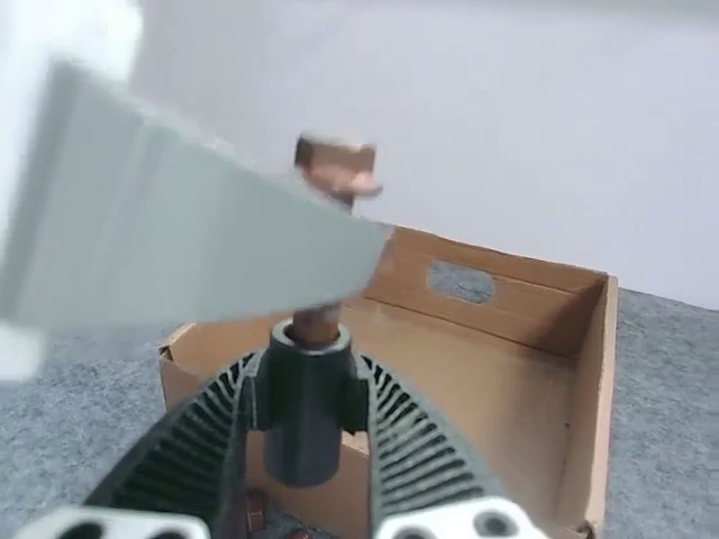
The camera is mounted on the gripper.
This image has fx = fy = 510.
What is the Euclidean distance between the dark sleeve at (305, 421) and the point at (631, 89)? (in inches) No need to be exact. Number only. 15
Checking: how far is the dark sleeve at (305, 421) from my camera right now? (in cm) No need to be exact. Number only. 11
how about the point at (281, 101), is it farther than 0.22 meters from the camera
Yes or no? Yes.
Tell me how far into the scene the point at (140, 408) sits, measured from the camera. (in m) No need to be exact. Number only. 0.29
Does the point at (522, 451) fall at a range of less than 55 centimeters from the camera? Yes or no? Yes.
